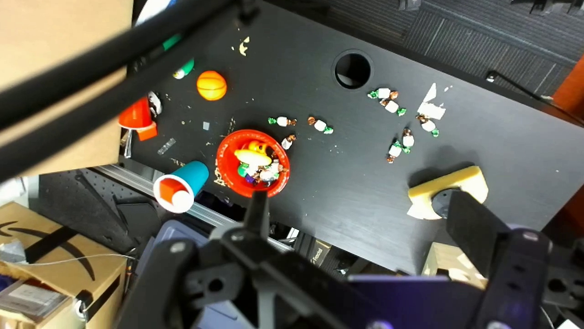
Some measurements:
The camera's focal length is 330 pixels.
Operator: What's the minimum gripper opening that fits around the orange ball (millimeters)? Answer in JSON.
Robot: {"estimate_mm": 65}
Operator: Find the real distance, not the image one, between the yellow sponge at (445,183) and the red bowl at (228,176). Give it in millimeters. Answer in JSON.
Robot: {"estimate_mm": 485}
